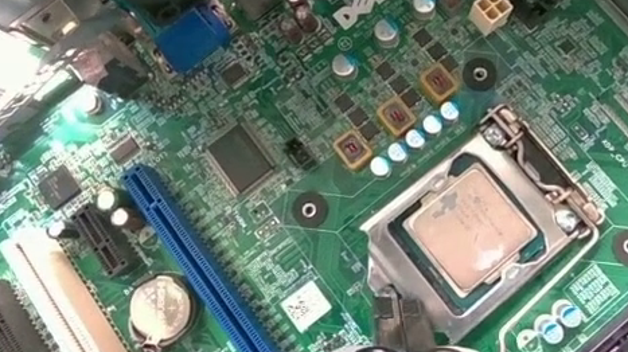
If only the left half of the picture were kept, would the cpu be cropped out?
A) no
B) yes

B)

If a banner gradually covered the image from the top down, which of the cpu or the metal bracket would be hidden first?
A) the cpu
B) the metal bracket

B)

Within the frame, could more equal-width items be lined up side by side to the left of the cpu than to its right?
A) no
B) yes

B)

Suppose a haze effect is added that grows stronger toward the bottom of the picture; which of the metal bracket or the cpu looks hazier?
A) the cpu
B) the metal bracket

A)

Once the image is turned upside down by a half-turn rotation, is the coin battery near (160, 308) on the right or left of the metal bracket?
A) left
B) right

B)

To tow the metal bracket further from the centre of the photo, which side of it should the rope be tied to, left or right?
A) left
B) right

B)

